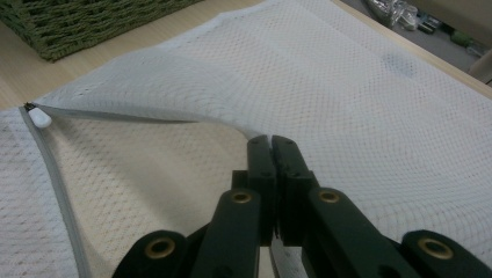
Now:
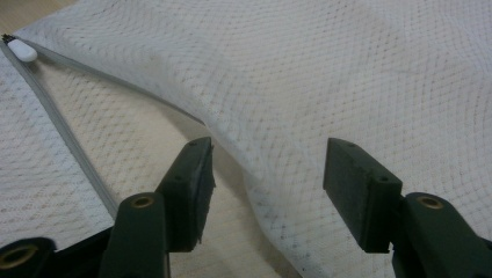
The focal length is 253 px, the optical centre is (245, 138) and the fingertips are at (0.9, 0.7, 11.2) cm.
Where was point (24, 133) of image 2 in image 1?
[26, 196]
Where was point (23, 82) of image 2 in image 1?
[35, 147]
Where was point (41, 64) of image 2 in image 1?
[55, 135]
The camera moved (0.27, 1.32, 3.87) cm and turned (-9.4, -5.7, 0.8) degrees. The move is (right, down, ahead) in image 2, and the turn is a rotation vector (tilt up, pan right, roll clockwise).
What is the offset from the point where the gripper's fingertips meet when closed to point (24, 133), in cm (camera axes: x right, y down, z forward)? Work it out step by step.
Match in image 1: (26, 196)
Lens distortion: small
Without the rotation = (26, 196) rotated by (9.4, 5.7, -0.8) degrees = (71, 153)
Parallax in x = 71 - 24 = 47 px
Pixels from centre = 71 - 245 = -174 px
Depth = (focal length × move right - pixels from centre × move ahead) / parallax = (253 × 0.27 - (-174) × 3.87) / 47 = (68.31 - (-673.38)) / 47 = 741.69 / 47 = 15.8 cm
Right of the camera = (x - centre x) × depth / focal length = (24 - 245) × 15.8 / 253 = -13.8 cm
Down from the camera = (y - centre y) × depth / focal length = (133 - 138) × 15.8 / 253 = -0.3 cm
From the fingertips = (right, down, depth) - fingertips = (-13.8, -0.3, 15.8) - (0.9, 0.7, 11.2) = (-14.7, -1.0, 4.6) cm
Is that point where the fingertips would close? no
